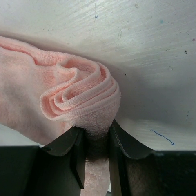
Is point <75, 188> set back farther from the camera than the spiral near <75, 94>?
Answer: no
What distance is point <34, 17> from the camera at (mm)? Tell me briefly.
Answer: From where the picture was taken, point <34, 17> is about 147 millimetres away.
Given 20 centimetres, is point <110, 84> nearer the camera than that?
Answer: yes
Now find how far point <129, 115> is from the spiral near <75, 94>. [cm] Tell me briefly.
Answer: A straight line from the spiral near <75, 94> to point <129, 115> would be 6.1 centimetres long.
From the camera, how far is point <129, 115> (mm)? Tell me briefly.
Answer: Point <129, 115> sits 152 millimetres from the camera.
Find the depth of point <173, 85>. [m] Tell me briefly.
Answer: Point <173, 85> is at a depth of 0.114 metres.
